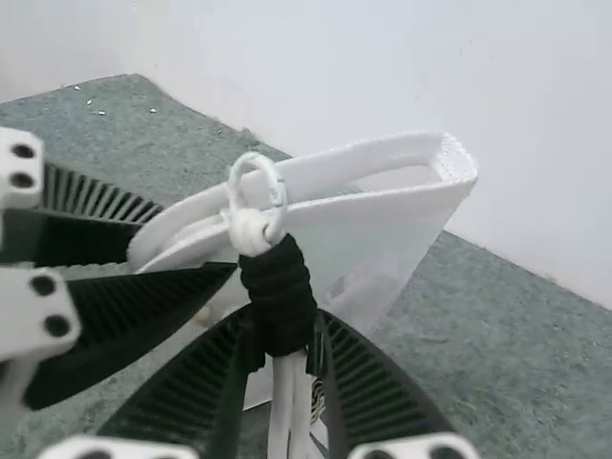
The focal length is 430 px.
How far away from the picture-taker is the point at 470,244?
49.1 centimetres

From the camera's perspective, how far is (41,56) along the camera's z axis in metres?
0.83

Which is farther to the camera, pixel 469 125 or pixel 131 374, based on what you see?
pixel 469 125

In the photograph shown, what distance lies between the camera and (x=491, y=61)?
0.41 m

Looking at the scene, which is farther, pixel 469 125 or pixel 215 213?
pixel 469 125

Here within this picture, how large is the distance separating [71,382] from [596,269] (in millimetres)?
485

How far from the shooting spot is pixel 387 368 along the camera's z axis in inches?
3.95

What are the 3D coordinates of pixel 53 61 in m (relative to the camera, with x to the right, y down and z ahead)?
(-0.492, -0.317, 0.812)

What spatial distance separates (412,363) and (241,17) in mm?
449

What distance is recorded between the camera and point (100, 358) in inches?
4.31

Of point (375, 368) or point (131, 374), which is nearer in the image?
point (375, 368)

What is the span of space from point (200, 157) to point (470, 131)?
0.33 meters

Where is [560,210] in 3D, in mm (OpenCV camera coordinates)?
(248, -19, 436)

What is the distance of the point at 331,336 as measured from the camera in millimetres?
119

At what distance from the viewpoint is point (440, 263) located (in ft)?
1.51

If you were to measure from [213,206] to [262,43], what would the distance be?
0.47m

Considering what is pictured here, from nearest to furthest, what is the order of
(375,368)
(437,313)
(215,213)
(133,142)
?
(375,368)
(215,213)
(437,313)
(133,142)

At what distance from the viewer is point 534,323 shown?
41.3cm

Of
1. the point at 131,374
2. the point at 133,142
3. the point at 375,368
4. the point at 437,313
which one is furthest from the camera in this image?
the point at 133,142

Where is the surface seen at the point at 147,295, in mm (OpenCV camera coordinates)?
(-50, 20, 131)

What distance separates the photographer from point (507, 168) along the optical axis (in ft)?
1.46

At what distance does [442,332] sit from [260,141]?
354 mm

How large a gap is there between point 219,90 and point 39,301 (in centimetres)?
55.8
